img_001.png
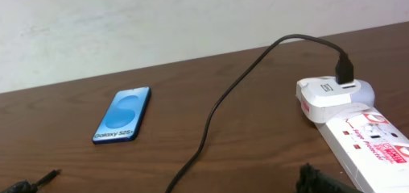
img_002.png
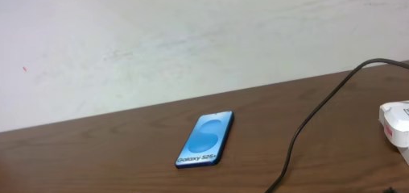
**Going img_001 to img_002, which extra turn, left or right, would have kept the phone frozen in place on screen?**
right

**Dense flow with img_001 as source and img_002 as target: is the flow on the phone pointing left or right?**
right

